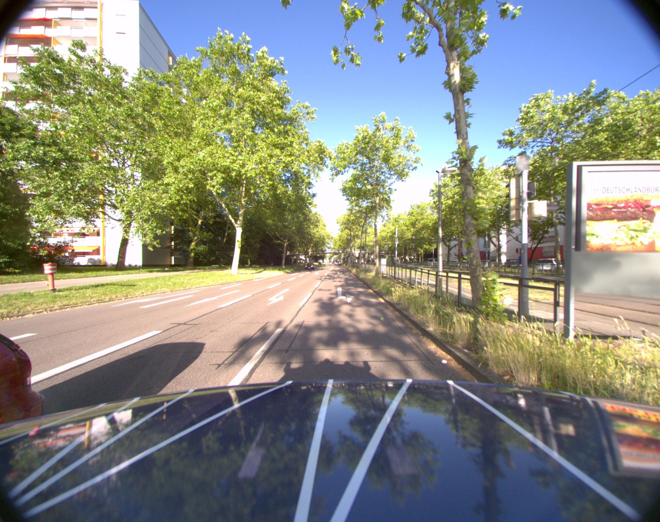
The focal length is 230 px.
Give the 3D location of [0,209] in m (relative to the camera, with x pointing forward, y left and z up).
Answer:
(13.29, 18.98, 3.08)

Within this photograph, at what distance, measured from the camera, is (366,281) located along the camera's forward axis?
15.2 m

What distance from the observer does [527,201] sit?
17.9ft

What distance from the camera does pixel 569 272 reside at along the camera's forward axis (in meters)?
3.27

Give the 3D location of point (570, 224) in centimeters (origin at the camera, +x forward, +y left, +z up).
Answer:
(324, -334, 54)

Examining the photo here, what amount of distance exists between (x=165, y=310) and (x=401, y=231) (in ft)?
164

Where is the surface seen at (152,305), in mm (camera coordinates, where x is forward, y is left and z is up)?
(9771, 7525, -1764)

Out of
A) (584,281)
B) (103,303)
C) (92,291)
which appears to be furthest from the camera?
(92,291)

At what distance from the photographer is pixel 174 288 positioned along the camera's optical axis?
543 inches

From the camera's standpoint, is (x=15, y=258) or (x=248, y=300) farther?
(x=15, y=258)

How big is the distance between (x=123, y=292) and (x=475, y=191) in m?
15.2

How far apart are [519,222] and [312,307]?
21.6 ft

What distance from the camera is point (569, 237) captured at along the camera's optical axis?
10.8 feet

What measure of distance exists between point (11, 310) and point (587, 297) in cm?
1486

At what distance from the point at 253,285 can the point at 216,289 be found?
3.20m

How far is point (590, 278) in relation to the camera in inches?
124

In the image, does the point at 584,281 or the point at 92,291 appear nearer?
the point at 584,281

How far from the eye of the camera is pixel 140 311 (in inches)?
340

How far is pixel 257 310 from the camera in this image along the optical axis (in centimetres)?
838

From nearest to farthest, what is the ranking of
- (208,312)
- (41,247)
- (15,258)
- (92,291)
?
(208,312)
(92,291)
(15,258)
(41,247)

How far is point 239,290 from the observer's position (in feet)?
47.3

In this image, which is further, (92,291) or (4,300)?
(92,291)

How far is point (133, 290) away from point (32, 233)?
884 centimetres
